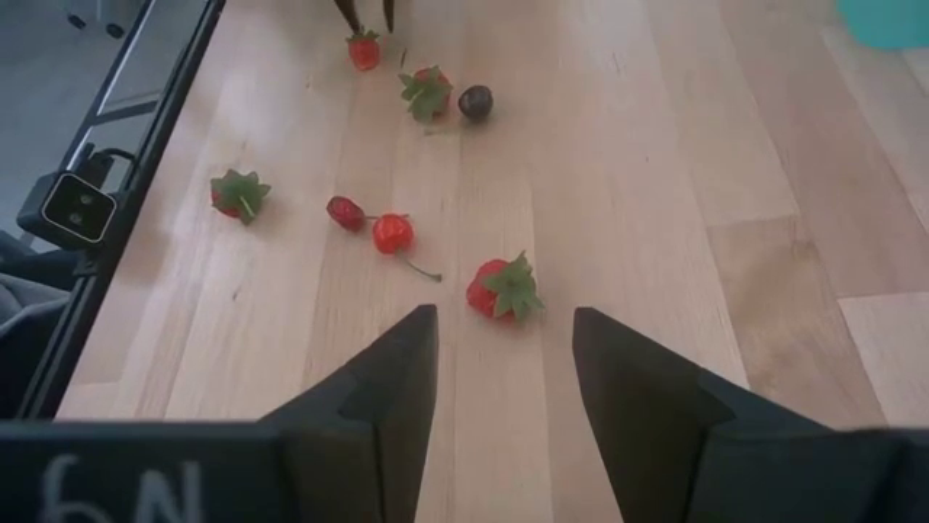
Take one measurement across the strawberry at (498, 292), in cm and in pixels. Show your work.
Physical size ≈ 3.8 cm
Endpoints: (467, 302), (534, 281)
Apparent size = sqrt((534 - 467)^2 + (302 - 281)^2) = 70 px
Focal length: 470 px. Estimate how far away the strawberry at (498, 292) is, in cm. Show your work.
Distance = focal length * physical size / apparent size = 470 * 3.8 / 70 = 25.5 cm
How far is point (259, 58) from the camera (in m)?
0.450
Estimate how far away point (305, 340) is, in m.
0.287
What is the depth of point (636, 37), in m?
0.334
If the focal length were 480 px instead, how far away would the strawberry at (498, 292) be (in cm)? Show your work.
Distance = focal length * physical size / apparent size = 480 * 3.8 / 70 = 26.1 cm
